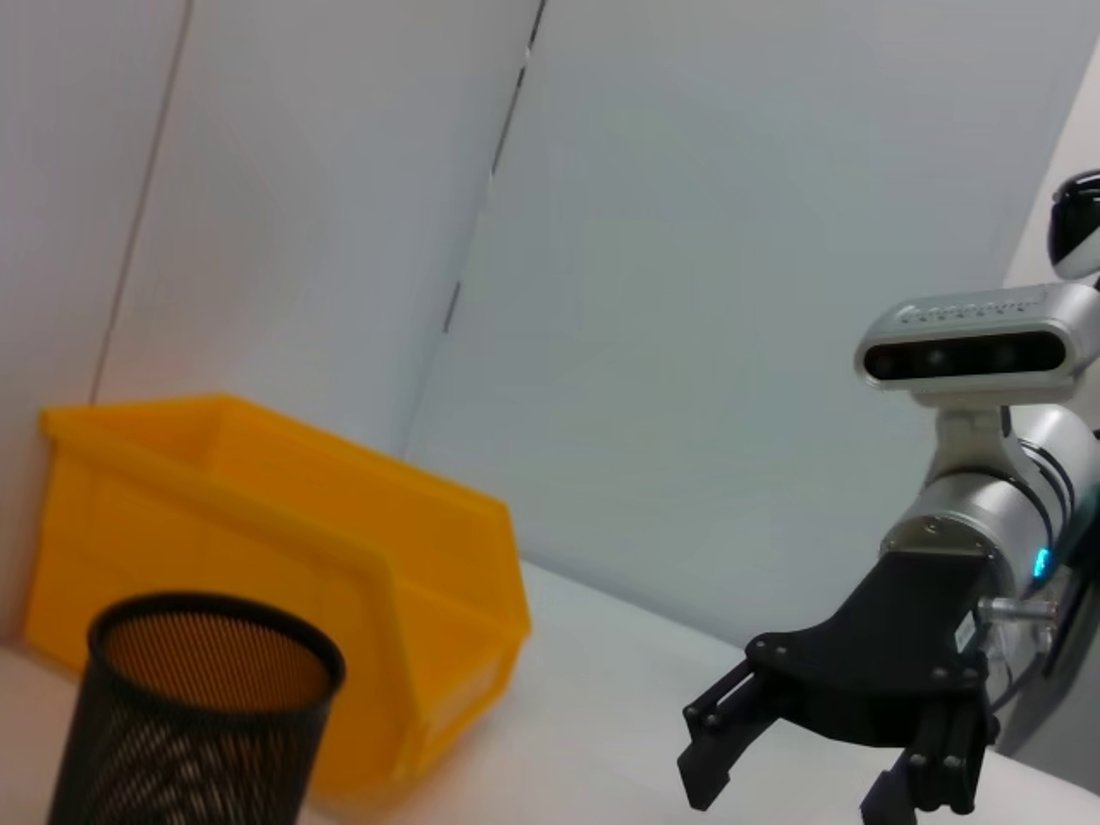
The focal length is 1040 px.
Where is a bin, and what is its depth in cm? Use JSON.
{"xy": [275, 568], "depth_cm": 45.3}
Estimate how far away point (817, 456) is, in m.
0.818
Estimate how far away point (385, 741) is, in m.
0.443
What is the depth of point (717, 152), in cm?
81.5
